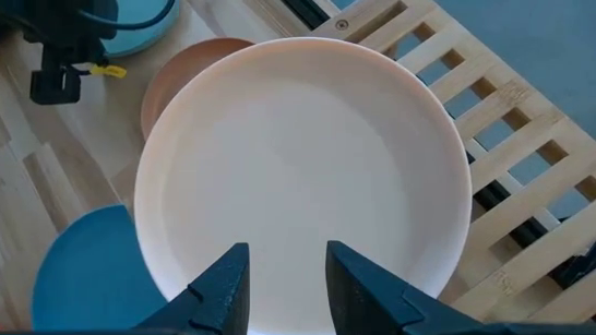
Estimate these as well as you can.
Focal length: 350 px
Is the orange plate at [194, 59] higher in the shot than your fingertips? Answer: yes
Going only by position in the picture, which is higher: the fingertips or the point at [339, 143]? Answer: the point at [339, 143]
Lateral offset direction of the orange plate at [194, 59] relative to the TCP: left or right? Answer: left
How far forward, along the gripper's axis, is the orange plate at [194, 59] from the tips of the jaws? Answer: 15 in
